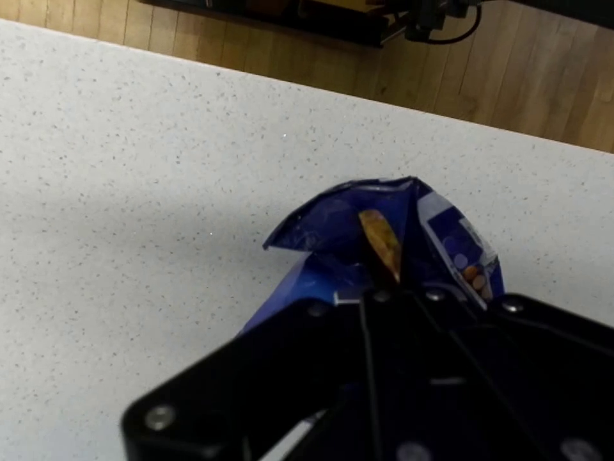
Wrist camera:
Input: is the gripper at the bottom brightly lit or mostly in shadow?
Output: mostly in shadow, very dark
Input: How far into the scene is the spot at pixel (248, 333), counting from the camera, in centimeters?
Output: 11.2 centimeters
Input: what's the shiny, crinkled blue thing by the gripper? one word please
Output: packet
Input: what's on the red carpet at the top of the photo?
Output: it's a wooden floor, not red carpet
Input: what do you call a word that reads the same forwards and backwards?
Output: a palindrome
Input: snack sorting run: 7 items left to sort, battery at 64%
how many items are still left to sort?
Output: 7 items
